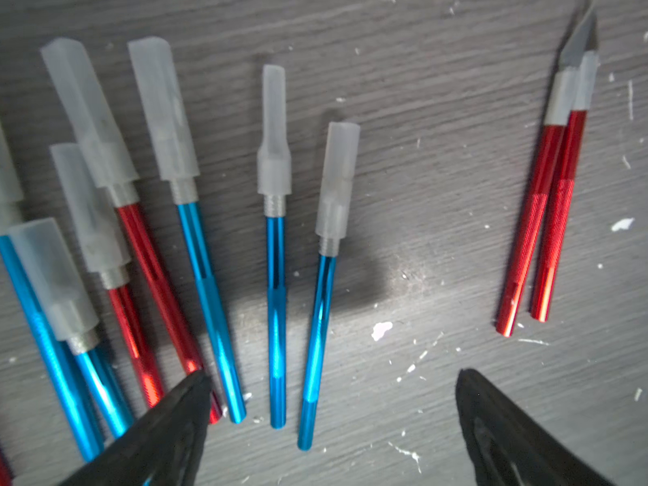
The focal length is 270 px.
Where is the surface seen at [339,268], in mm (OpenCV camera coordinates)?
(7, 10, 120)

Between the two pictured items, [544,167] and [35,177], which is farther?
[544,167]

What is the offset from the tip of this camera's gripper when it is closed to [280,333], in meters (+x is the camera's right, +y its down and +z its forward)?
(-0.020, -0.011, 0.021)

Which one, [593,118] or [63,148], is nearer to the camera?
[63,148]

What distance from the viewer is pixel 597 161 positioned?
0.414 feet

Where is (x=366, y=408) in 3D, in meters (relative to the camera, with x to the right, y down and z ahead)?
(0.022, 0.080, 0.142)

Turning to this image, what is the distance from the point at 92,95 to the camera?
8.5cm

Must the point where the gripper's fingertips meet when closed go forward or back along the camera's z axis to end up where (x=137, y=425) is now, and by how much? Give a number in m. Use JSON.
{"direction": "back", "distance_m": 0.026}

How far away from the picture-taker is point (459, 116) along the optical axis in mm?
111

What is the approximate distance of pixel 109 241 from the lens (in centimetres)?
9.6

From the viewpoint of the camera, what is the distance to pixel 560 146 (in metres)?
0.115

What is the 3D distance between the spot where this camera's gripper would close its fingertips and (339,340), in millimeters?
34

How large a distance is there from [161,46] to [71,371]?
117 mm

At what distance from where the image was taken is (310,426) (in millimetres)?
133

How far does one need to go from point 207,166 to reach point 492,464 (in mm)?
129

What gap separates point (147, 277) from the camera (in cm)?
10.2

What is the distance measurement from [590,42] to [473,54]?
0.164 ft

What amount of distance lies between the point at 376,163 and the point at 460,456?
6.56 inches

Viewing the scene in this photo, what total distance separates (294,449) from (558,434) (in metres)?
0.164

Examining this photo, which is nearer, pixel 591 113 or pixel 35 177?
pixel 35 177

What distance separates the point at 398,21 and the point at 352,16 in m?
0.018

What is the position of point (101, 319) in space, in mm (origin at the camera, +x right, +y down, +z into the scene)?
(-89, 28, 110)

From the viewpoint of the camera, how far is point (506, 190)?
0.123 metres

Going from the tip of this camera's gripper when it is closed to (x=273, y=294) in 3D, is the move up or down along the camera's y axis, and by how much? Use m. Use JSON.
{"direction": "up", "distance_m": 0.028}

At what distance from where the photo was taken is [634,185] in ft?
0.437
